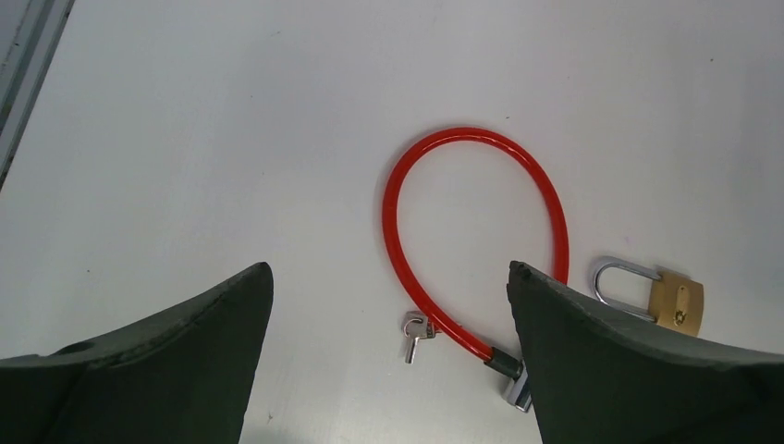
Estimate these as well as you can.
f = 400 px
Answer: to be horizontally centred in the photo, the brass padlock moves left.
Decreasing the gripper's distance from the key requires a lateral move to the right.
